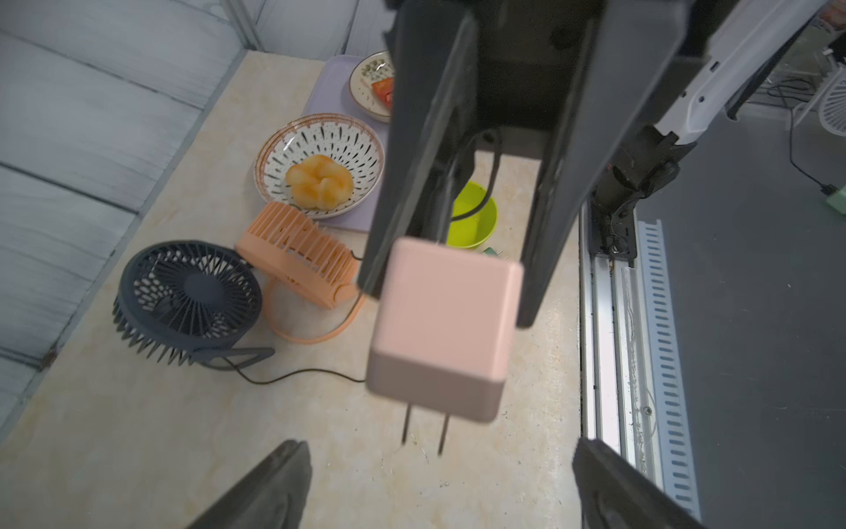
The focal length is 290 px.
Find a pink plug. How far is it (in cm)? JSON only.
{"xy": [446, 319], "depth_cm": 7.6}
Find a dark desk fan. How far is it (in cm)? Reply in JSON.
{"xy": [187, 297], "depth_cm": 31.8}
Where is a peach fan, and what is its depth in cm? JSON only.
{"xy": [298, 251], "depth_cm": 30.9}
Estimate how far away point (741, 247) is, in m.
0.465
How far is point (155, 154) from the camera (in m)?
0.492
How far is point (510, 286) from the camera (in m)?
0.076
